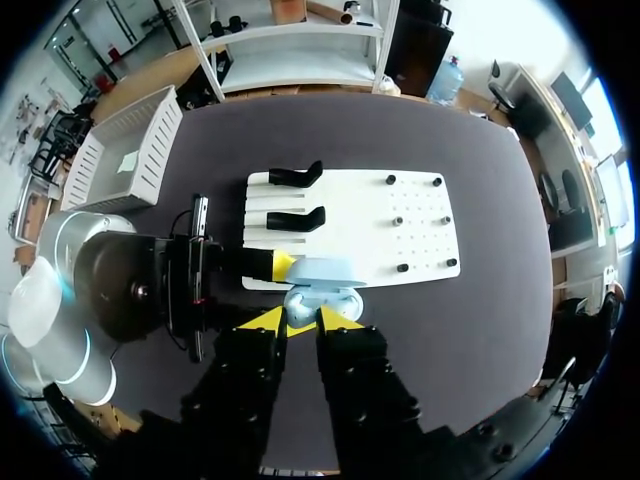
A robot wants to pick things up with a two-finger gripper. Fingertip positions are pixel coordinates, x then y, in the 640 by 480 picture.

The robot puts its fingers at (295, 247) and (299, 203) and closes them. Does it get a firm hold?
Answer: Yes

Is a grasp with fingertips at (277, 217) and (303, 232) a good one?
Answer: No

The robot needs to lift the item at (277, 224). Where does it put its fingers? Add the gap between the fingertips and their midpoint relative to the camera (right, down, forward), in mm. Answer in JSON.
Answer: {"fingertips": [[296, 207], [296, 241]], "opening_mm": 43, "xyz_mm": [-13, -11, 257]}

